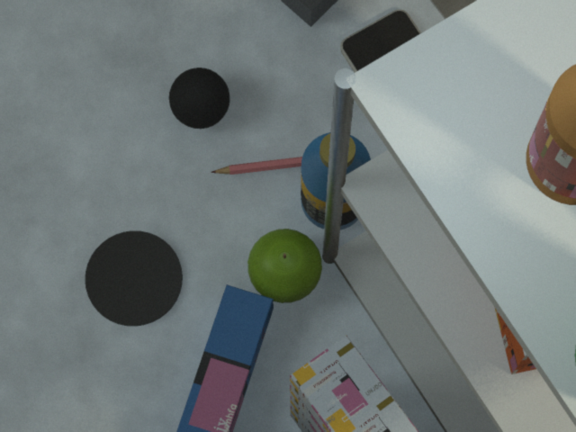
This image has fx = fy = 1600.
What is the distance between the camera and the ball near [199, 98]? (Unit: metres) Round it. Use a full sentence.
=> The ball near [199, 98] is at a depth of 1.5 m.
What's the distance from my viewpoint to the coaster near [133, 278]? (Unit: metres) Round it. Use a full sentence.
=> Looking through the camera, the coaster near [133, 278] is about 1.5 m away.
Depth ordering question: the pencil near [260, 166] in front of point [503, 427] relative to the camera? True or false?
=> False
What's the distance to point [386, 159] from the camera position? (Unit: metres) Round it. Use a full sentence.
=> The camera is separated from point [386, 159] by 1.3 m.
